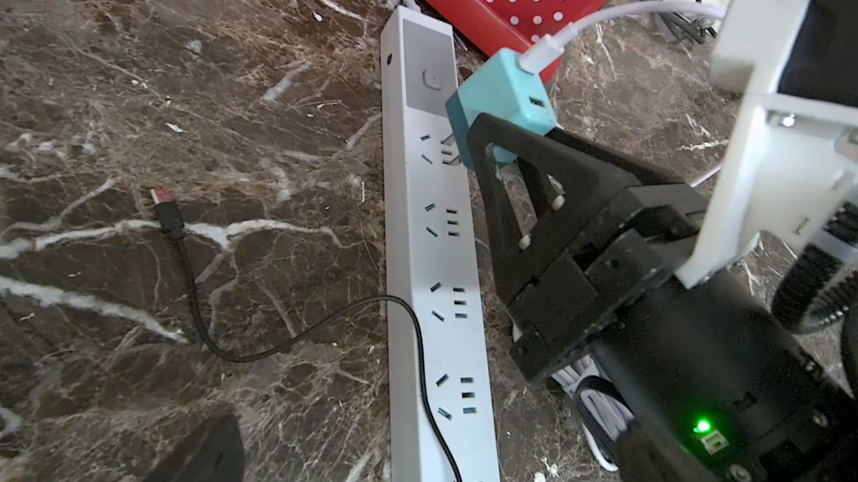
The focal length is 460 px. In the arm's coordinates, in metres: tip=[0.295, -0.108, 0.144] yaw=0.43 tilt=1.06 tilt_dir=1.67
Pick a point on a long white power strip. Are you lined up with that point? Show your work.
Long white power strip: pixel (441, 313)
Where the gripper would land if it went straight down: (268, 448)
Error right in the picture ≈ 0.069 m
Error up in the picture ≈ 0.056 m
Picture right, in the arm's axes = (cos(yaw), sin(yaw)) = (cos(0.43), sin(0.43)) = (0.909, 0.417)
Picture up, in the arm's axes = (-sin(yaw), cos(yaw)) = (-0.417, 0.909)
Move = error right × picture right + error up × picture up = 0.069 × (0.909, 0.417) + 0.056 × (-0.417, 0.909) = (0.039, 0.080) m
New position = tip + move = (0.295, -0.108) + (0.039, 0.080) = (0.334, -0.028) m
Length of the move = √(0.039² + 0.080²) = 0.089 m
Lined up (within 0.02 m)? 0.089 ≥ 0.02, so no
